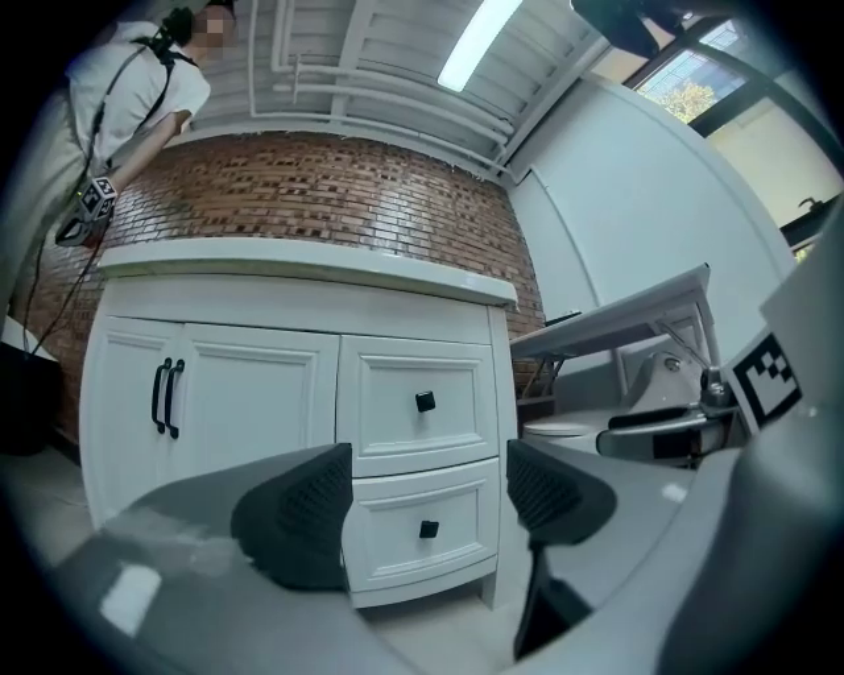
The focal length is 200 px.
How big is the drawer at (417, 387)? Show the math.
True size ≈ 21.4 cm
Edge pixels: (417, 340), (417, 471)
Size in pixels = 471 - 340 = 131 px
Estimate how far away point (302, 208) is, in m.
0.838
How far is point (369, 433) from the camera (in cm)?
27.8
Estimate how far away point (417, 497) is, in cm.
26.3
